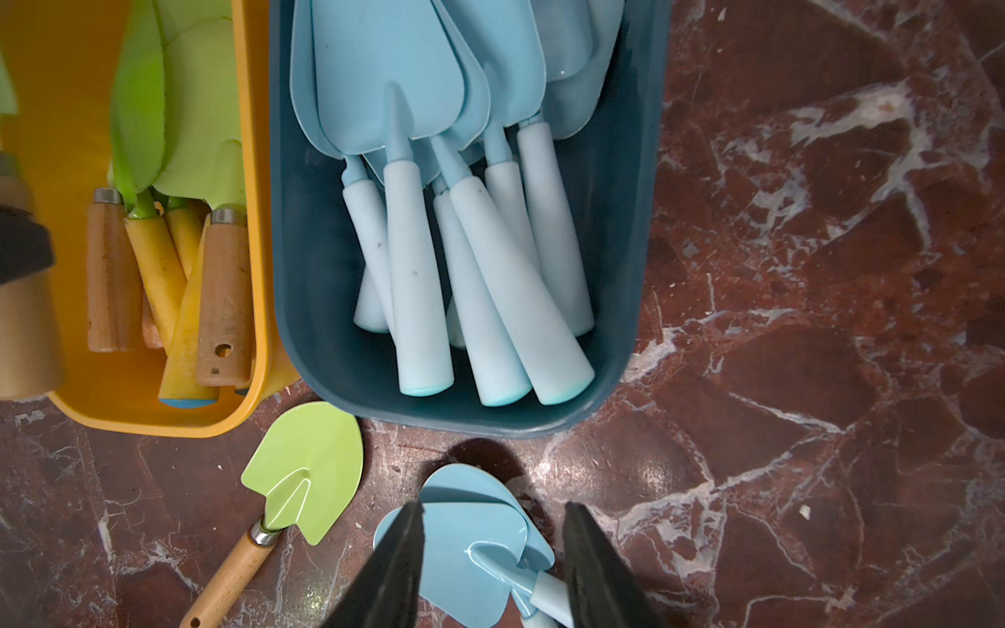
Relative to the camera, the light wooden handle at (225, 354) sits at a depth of 0.183 m.
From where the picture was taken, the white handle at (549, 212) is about 0.176 m away.
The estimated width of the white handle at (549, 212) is 0.021 m.
